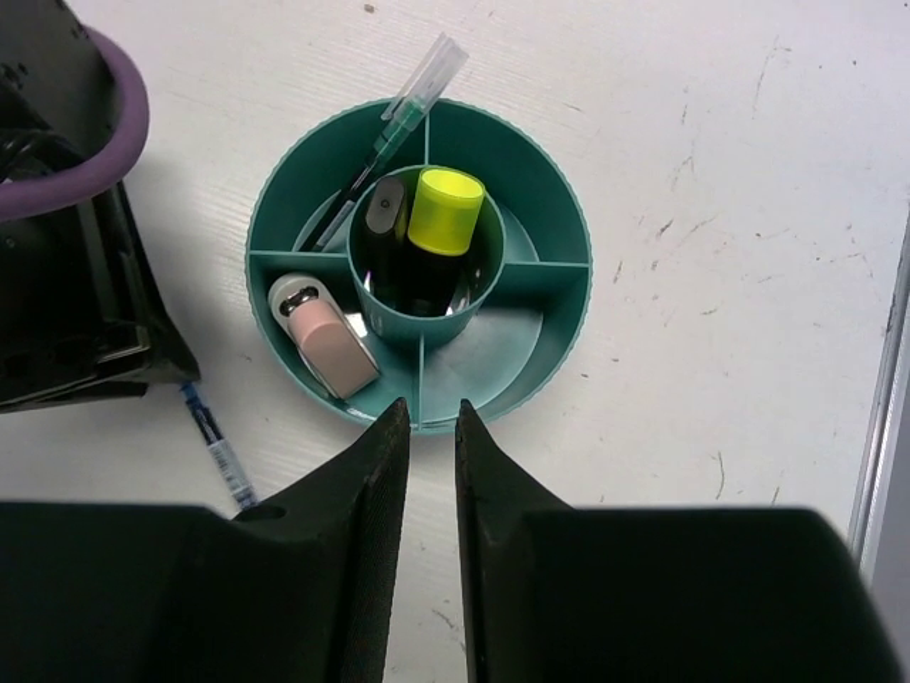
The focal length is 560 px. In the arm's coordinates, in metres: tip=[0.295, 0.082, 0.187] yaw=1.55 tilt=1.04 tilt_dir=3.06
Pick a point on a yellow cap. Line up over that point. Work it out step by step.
Yellow cap: at (450, 195)
Where the gripper would land: (412, 423)
Error right in the image ≈ 0.008 m
Error up in the image ≈ 0.082 m
Image right, in the arm's axes = (cos(yaw), sin(yaw)) = (cos(1.55), sin(1.55)) = (0.021, 1.000)
Image up, in the arm's axes = (-sin(yaw), cos(yaw)) = (-1.000, 0.021)
Move = error right × image right + error up × image up = 0.008 × (0.021, 1.000) + 0.082 × (-1.000, 0.021) = (-0.082, 0.010) m
New position = tip + move = (0.295, 0.082) + (-0.082, 0.010) = (0.213, 0.092) m
Distance to move = √((-0.082)² + 0.010²) = 0.083 m
Already lined up (within 0.02 m)? 0.083 ≥ 0.02, so no
